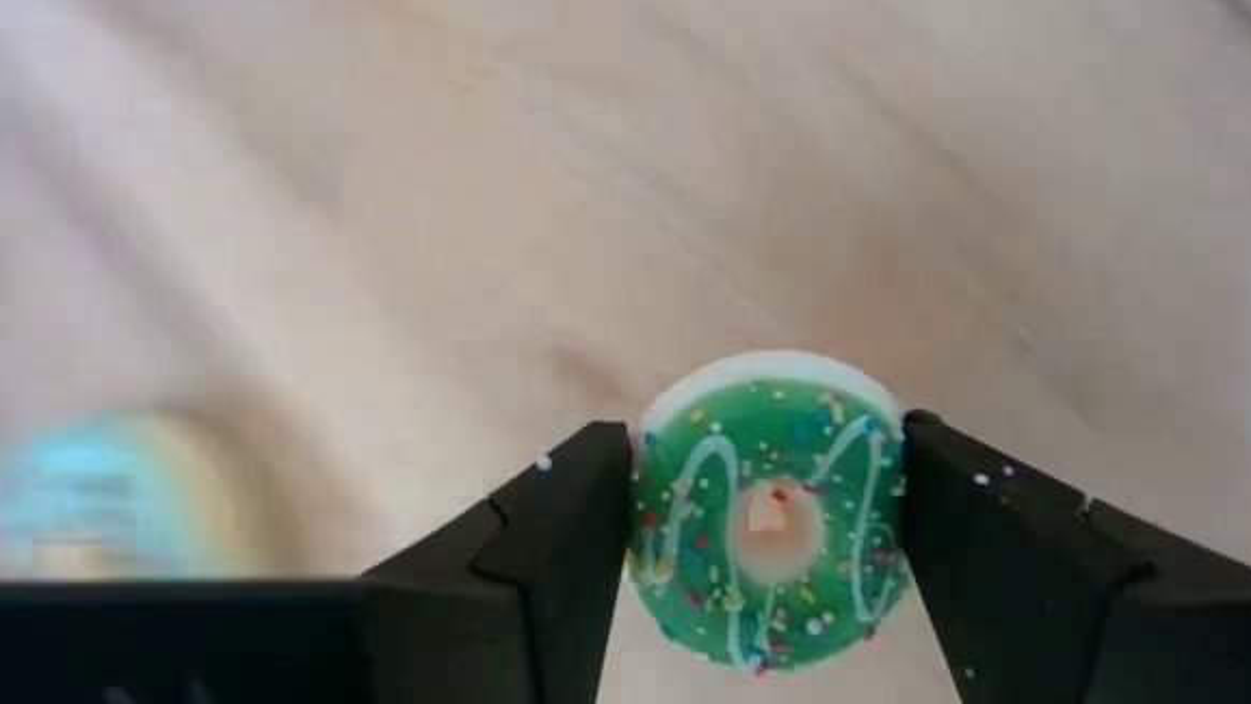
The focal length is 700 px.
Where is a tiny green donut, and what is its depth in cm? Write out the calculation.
Pixel: (769, 577)
Opposite edges: (633, 518), (899, 506)
Apparent span = √((899 − 633)² + (518 − 506)²) = 266 px
Actual span ≈ 3.6 cm
Distance from the camera = focal length × actual span / apparent span = 700 × 3.6 / 266 = 9.5 cm
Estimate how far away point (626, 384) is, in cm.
15.5
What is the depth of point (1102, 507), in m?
0.072
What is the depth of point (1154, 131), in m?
0.114
